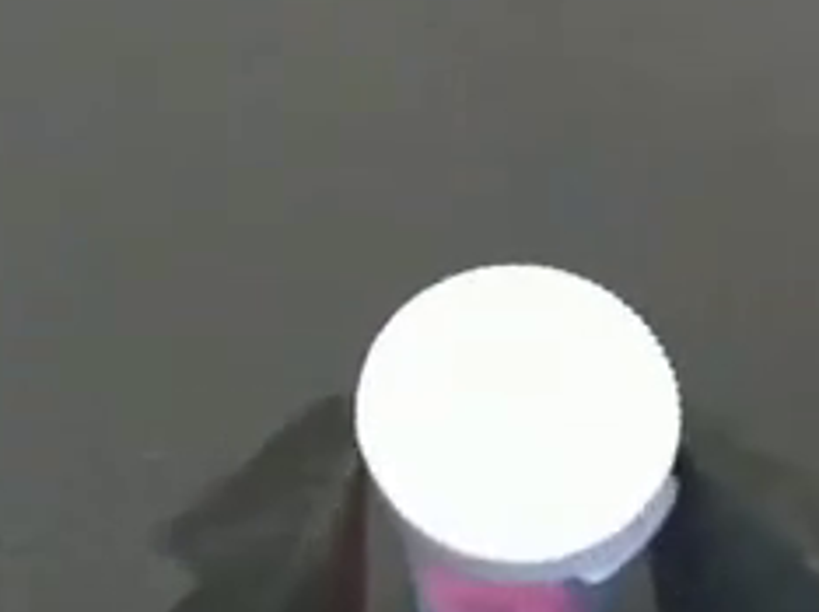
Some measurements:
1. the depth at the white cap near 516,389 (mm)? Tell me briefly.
From where the picture was taken, the white cap near 516,389 is about 94 mm away.
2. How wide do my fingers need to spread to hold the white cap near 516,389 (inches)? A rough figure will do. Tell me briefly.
The white cap near 516,389 has a width of 1 in.
